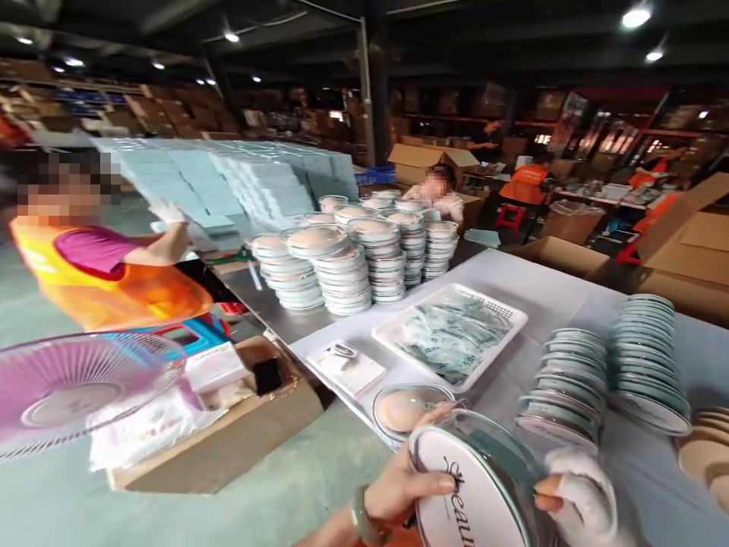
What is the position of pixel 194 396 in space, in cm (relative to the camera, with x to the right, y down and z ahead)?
(-50.3, 51.4, 94.3)

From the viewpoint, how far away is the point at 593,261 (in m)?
1.490

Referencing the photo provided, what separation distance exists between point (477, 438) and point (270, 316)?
2.868 feet

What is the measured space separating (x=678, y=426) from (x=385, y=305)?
89.1cm

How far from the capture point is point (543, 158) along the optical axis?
2.518 meters

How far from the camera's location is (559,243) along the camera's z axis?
1685 mm

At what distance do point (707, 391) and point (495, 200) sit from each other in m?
3.625

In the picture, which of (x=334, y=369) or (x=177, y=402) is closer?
(x=334, y=369)

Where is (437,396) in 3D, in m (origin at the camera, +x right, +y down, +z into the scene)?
(0.155, 0.353, 0.492)

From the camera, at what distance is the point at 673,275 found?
1.045 meters

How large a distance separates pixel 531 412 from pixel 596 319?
0.595 m

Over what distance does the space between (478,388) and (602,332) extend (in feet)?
1.728

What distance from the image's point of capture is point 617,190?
2385 millimetres

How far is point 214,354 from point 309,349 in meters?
0.521

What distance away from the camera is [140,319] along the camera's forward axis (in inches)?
56.75

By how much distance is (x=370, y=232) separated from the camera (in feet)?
2.539

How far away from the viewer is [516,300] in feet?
2.804

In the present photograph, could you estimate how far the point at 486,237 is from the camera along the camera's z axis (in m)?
1.543

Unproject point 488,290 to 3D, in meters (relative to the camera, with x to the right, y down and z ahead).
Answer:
(0.508, 0.092, 0.898)
